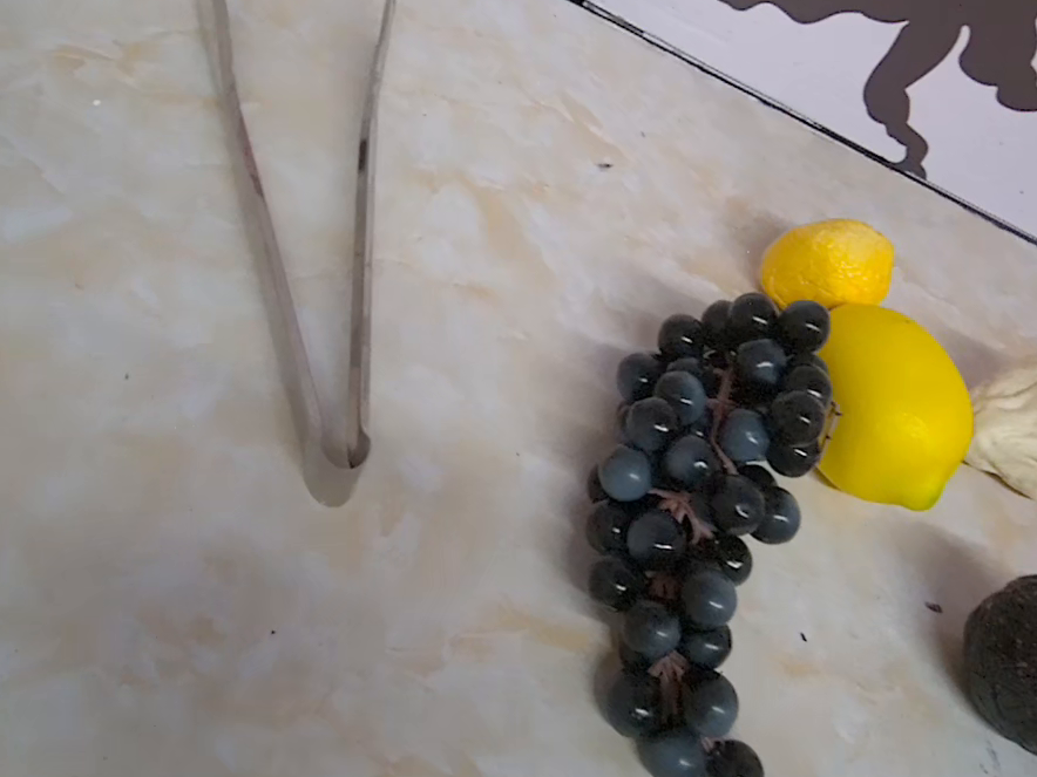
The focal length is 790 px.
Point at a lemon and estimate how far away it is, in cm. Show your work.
Pixel: (901, 435)
Edge pixels: (894, 504), (898, 313)
Size in the image = √((898 − 894)² + (504 − 313)²) = 191 px
Real size ≈ 7.2 cm
Distance from the camera = focal length × real size ÷ size in the image = 790 × 7.2 ÷ 191 = 29.8 cm
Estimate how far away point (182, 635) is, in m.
0.222
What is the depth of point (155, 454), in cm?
24.5
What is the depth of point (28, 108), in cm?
29.2
